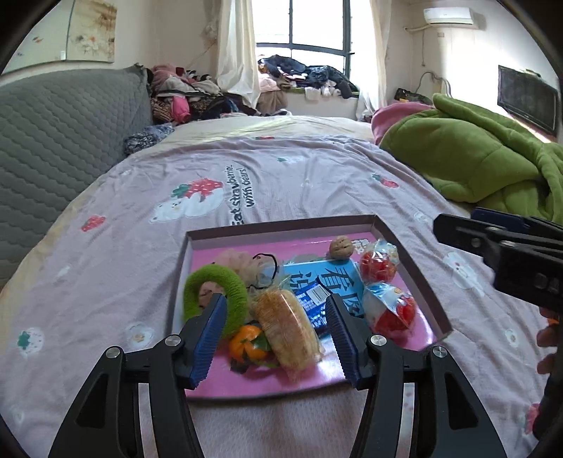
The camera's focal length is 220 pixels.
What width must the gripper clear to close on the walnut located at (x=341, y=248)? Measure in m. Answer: 0.034 m or so.
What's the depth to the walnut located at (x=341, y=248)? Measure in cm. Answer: About 28.2 cm.
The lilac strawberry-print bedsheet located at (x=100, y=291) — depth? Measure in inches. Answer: Estimated at 9.1 in.
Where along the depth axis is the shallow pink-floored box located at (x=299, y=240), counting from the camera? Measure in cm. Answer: Looks like 32.4 cm.
